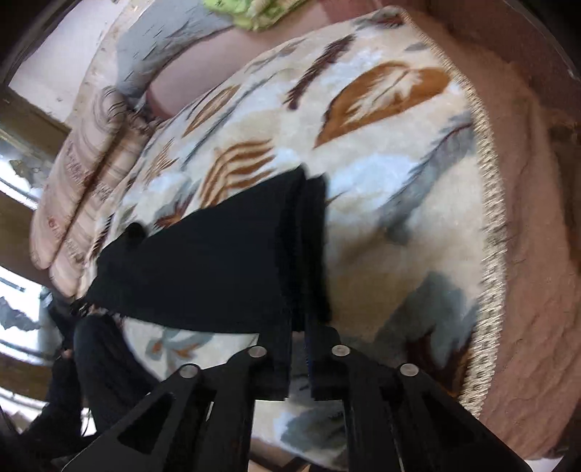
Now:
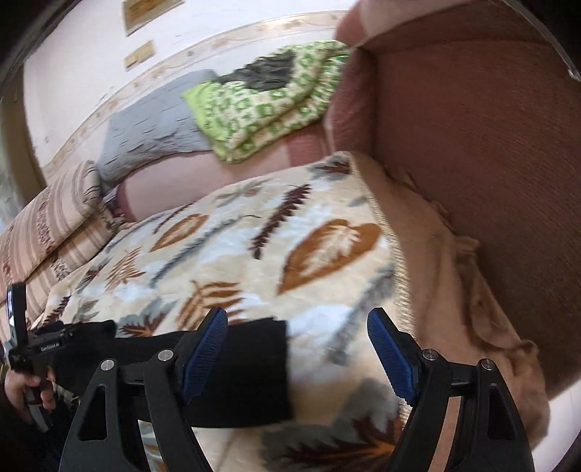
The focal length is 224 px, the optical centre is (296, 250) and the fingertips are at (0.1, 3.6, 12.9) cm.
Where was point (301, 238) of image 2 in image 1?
[348, 82]
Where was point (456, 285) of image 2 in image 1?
[555, 165]
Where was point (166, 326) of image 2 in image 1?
[191, 207]
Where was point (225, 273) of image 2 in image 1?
[254, 131]
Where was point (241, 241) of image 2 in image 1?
[274, 94]
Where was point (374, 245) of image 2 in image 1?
[444, 89]
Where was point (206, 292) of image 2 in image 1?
[230, 156]
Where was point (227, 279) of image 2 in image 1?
[257, 136]
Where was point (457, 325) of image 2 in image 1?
[557, 223]
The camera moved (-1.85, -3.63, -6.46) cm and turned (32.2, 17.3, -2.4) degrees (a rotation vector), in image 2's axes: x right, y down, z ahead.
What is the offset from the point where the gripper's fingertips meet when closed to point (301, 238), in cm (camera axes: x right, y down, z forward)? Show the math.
In image 1: (348, 82)
Lens distortion: too large to triangulate
Depth ≈ 35.9 cm
Right of the camera = (x - centre x) × depth / focal length = (301 - 296) × 35.9 / 224 = 0.8 cm
Down from the camera = (y - centre y) × depth / focal length = (238 - 250) × 35.9 / 224 = -1.9 cm
Offset = (right, down, depth) - fingertips = (0.8, -1.9, 35.9) - (0.1, 3.6, 12.9) = (0.7, -5.5, 23.0) cm
If I closed now, would that point be between the fingertips? no
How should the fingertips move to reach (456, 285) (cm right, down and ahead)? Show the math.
In image 1: (555, 165)
Lens distortion: too large to triangulate
Depth ≈ 20.3 cm
Right of the camera ≈ 18.1 cm
Down from the camera ≈ 3.9 cm
Offset = (right, down, depth) - fingertips = (18.1, 3.9, 20.3) - (0.1, 3.6, 12.9) = (18.0, 0.3, 7.4) cm
If I closed now, would that point be between the fingertips? no
